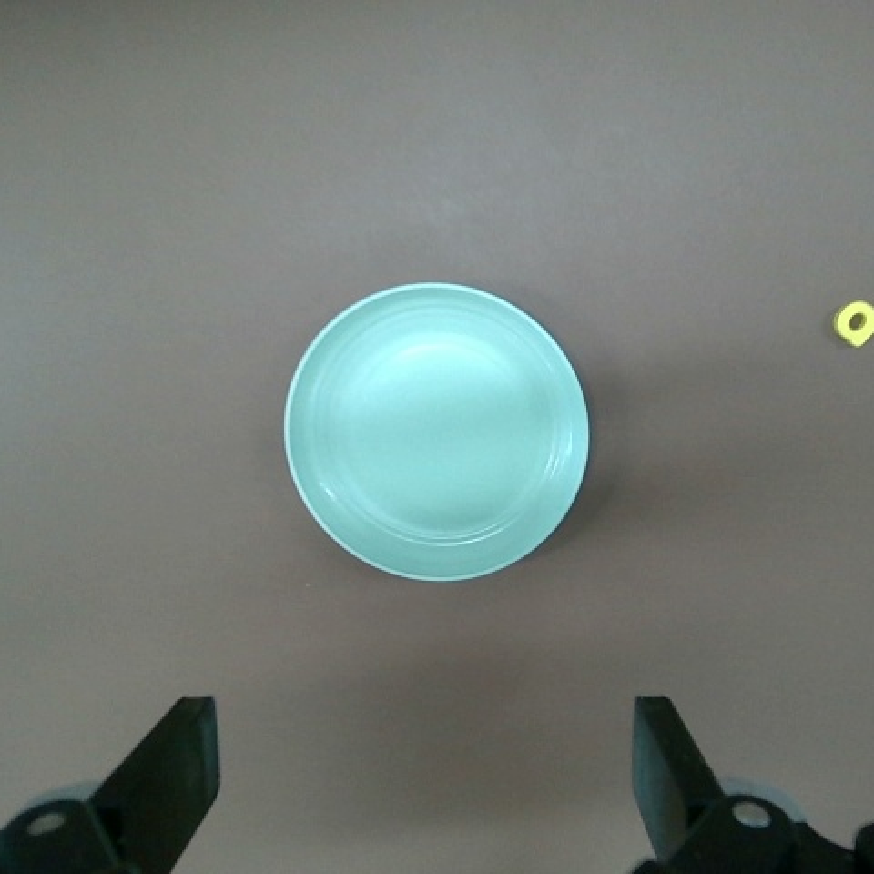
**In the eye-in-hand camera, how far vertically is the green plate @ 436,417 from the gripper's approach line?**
0.053 metres up

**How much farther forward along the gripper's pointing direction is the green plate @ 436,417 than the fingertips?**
around 0.319 metres

